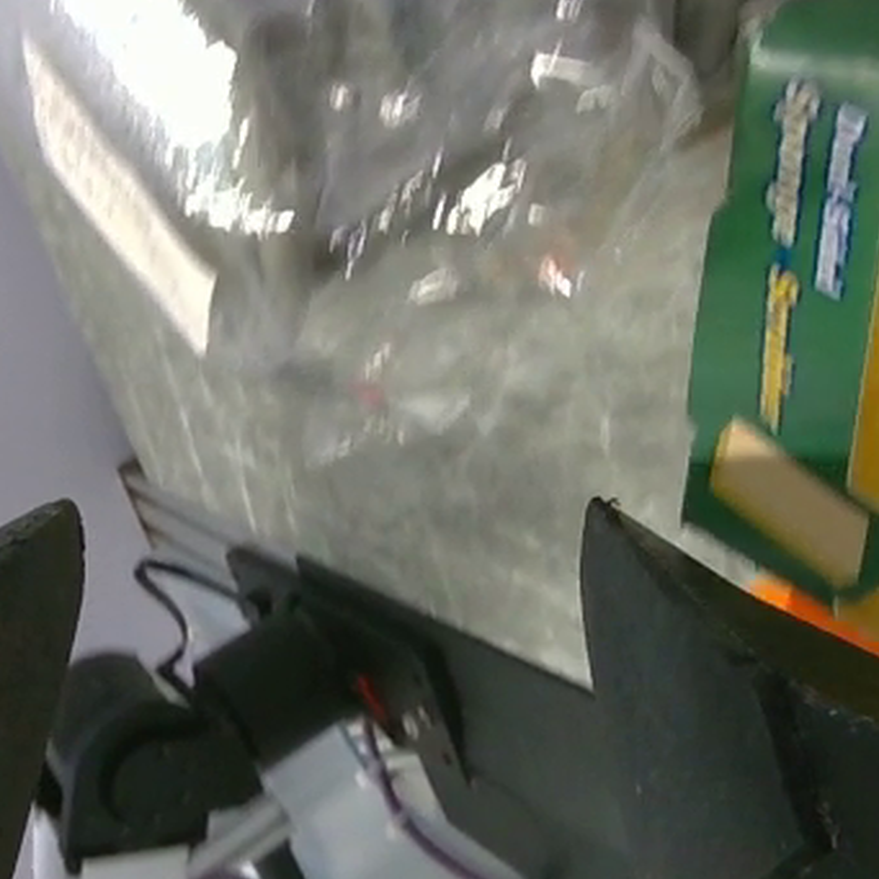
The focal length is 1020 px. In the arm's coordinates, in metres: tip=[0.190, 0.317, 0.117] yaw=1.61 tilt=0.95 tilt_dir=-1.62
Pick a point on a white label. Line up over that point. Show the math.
White label: pixel (81, 158)
Going straight down, the gripper lands at: (503, 436)
Gap right in the picture ~ -0.040 m
Gap up in the picture ~ 0.048 m
Picture right, in the arm's axes = (cos(yaw), sin(yaw)) = (cos(1.61), sin(1.61)) = (-0.039, 0.999)
Picture up, in the arm's axes = (-sin(yaw), cos(yaw)) = (-0.999, -0.039)
Move = gap right * picture right + gap up * picture up = -0.040 * (-0.039, 0.999) + 0.048 * (-0.999, -0.039) = (-0.046, -0.042) m
Target = tip + move = (0.190, 0.317) + (-0.046, -0.042) = (0.144, 0.275) m
Length of the move = sqrt((-0.046)**2 + (-0.042)**2) = 0.062 m
Lined up before the move (within 0.02 m)? 0.062 >= 0.02, so no
